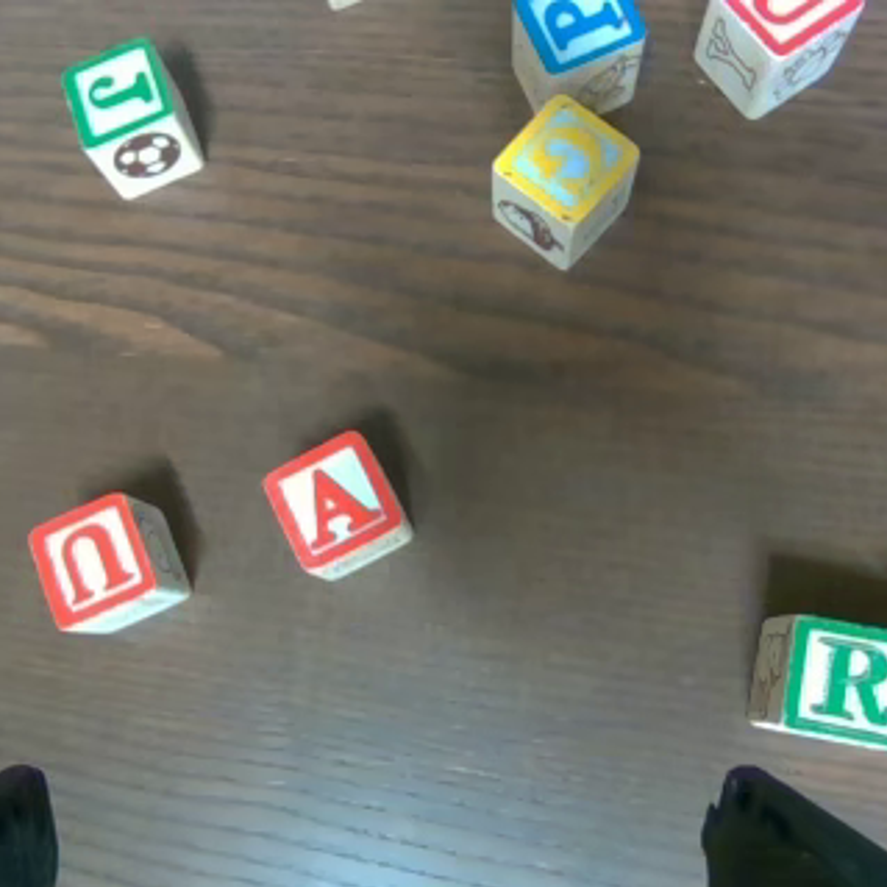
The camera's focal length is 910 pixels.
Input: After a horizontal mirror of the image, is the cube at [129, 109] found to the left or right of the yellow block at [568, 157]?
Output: right
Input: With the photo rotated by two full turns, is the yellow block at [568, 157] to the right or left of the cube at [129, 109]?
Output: right
